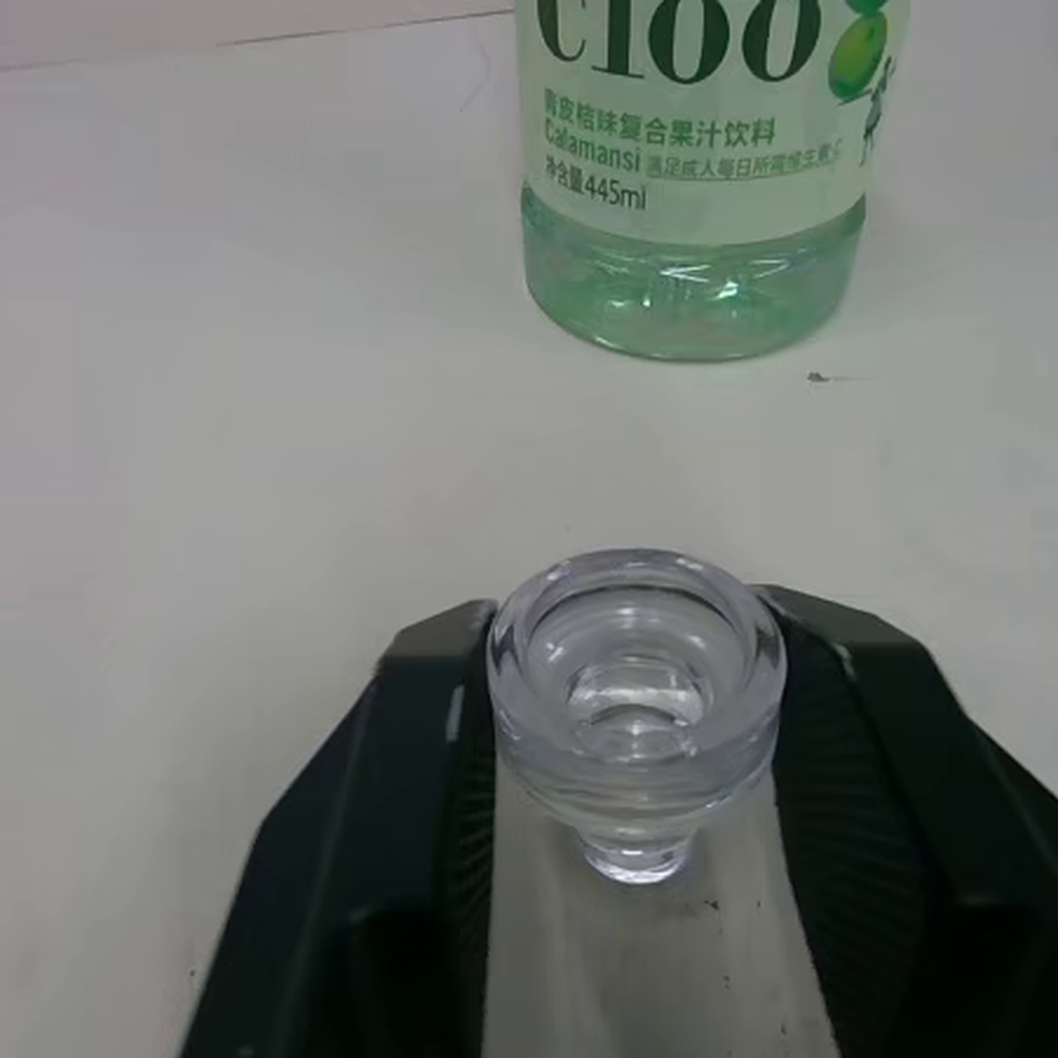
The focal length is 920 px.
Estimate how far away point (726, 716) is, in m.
0.082
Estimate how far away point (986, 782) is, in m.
0.064
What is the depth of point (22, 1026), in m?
0.091
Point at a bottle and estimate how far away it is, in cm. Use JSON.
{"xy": [700, 130], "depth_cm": 13.6}
